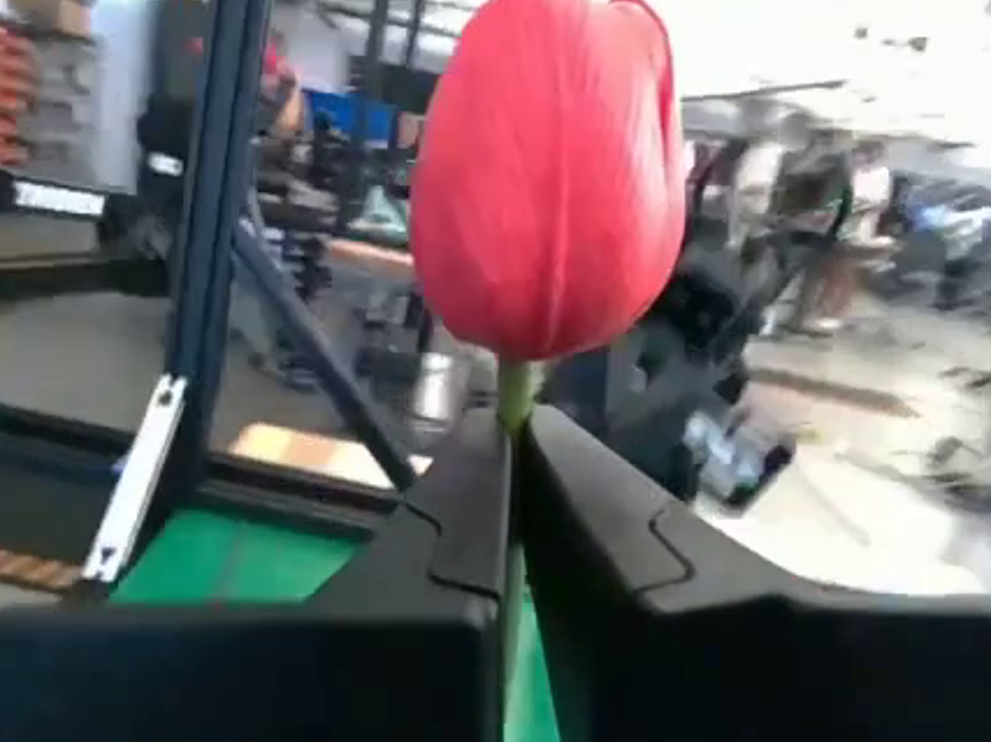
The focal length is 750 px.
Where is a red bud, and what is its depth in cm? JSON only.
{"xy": [548, 163], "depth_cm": 8.8}
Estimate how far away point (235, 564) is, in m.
0.554
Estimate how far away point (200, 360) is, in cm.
57.4
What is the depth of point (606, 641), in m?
0.067
